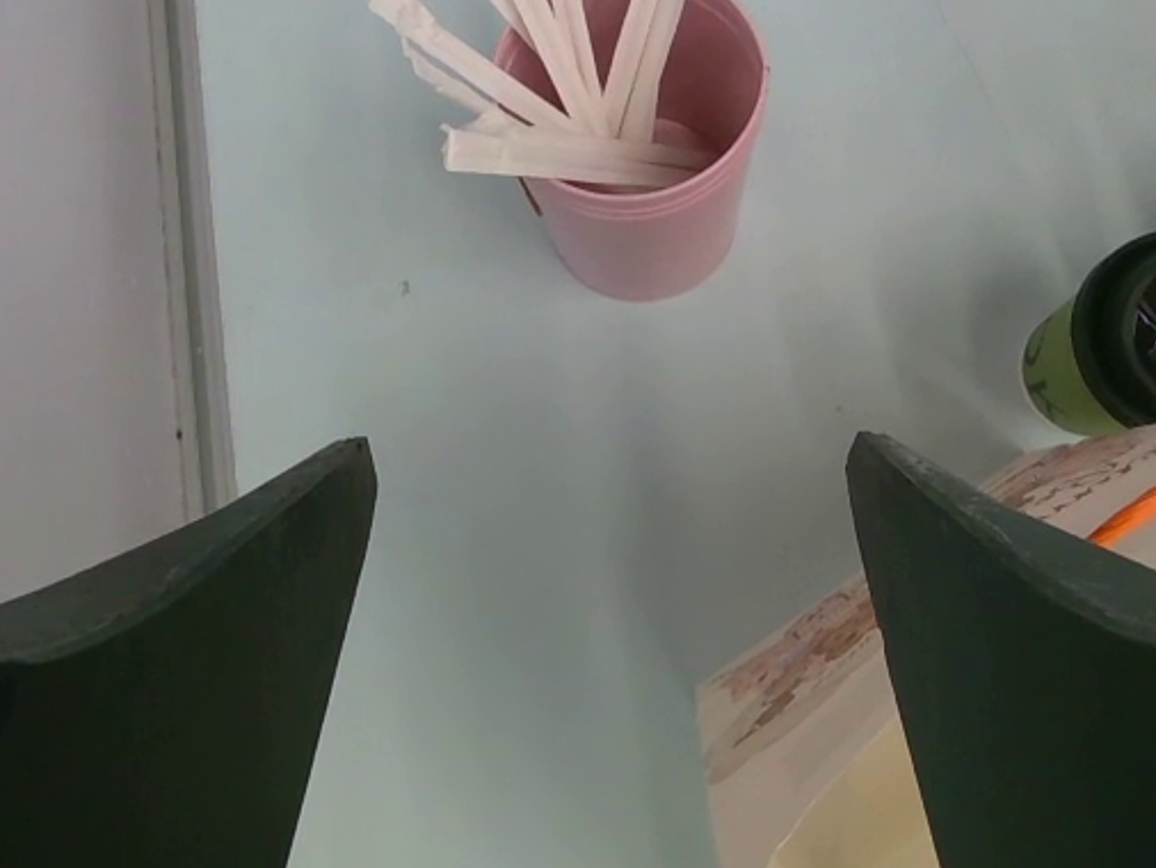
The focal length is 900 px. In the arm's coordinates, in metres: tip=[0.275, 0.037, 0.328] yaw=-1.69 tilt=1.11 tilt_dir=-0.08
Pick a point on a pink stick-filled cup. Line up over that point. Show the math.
Pink stick-filled cup: at (638, 247)
Spot straight below the gripper: (676, 500)
Error right in the picture ≈ -0.012 m
Error up in the picture ≈ 0.107 m
Picture right, in the arm's axes = (cos(yaw), sin(yaw)) = (cos(-1.69), sin(-1.69)) = (-0.119, -0.993)
Picture up, in the arm's axes = (-sin(yaw), cos(yaw)) = (0.993, -0.119)
Move = error right × picture right + error up × picture up = -0.012 × (-0.119, -0.993) + 0.107 × (0.993, -0.119) = (0.108, -0.001) m
Target = tip + move = (0.275, 0.037) + (0.108, -0.001) = (0.383, 0.036) m
Length of the move = √(0.108² + (-0.001)²) = 0.108 m
Lined up before the move (within 0.02 m)? 0.108 ≥ 0.02, so no
